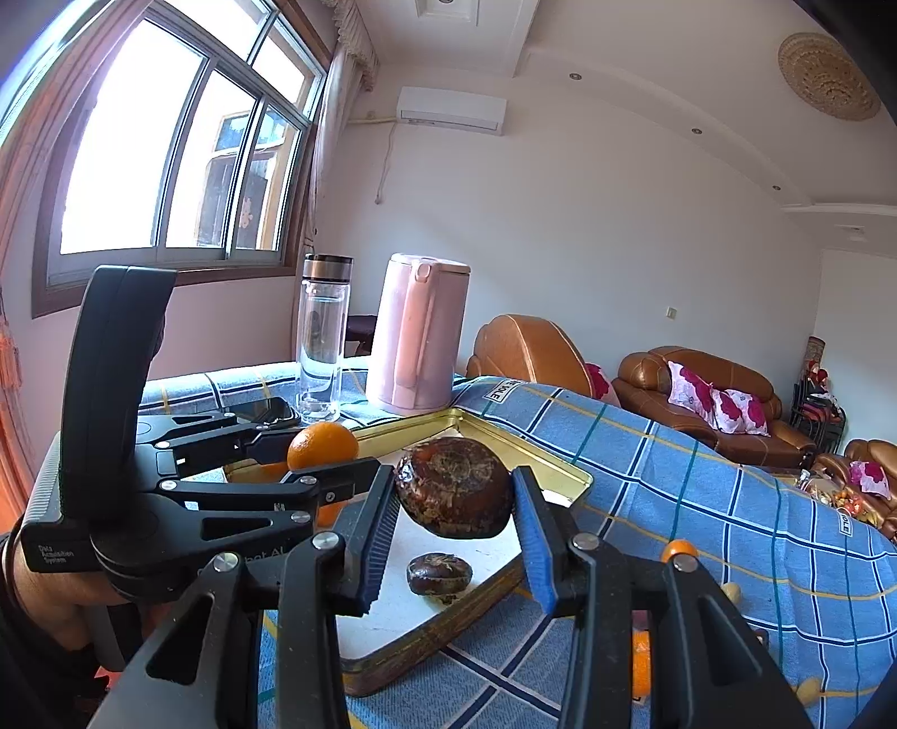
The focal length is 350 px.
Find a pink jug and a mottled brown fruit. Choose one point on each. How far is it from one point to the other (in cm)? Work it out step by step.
Pink jug: at (425, 292), depth ≈ 39.3 cm
Mottled brown fruit: at (453, 484), depth ≈ 10.2 cm
Gap in the image plane ≈ 14.3 cm
Depth gap = 39.3 − 10.2 = 29.1 cm
Total distance = √(gap in the image plane² + depth gap²) = √(14.3² + 29.1²) = 32.4 cm
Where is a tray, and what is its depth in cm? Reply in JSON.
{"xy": [397, 641], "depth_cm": 12.8}
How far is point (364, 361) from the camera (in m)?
0.64
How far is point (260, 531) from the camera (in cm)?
9.3
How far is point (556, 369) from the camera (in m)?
1.32
